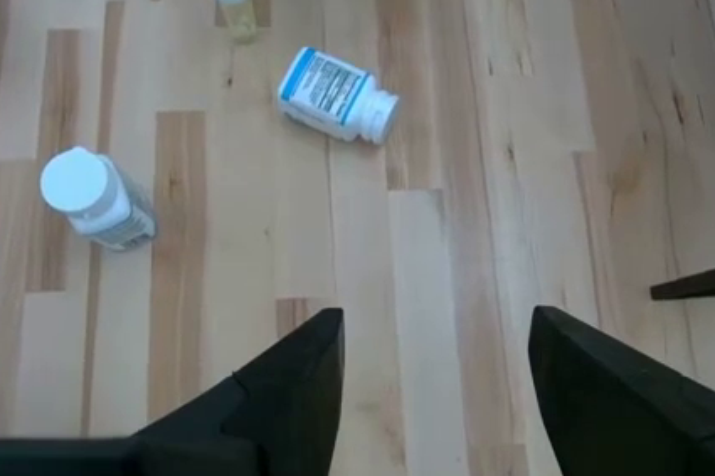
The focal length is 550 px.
Q1. In cm, what are the coordinates of the bottle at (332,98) in a camera-aligned frame (x forward, y left, z up) whose origin is the gripper's fingertip point?
A1. 29.0, 5.4, 12.1

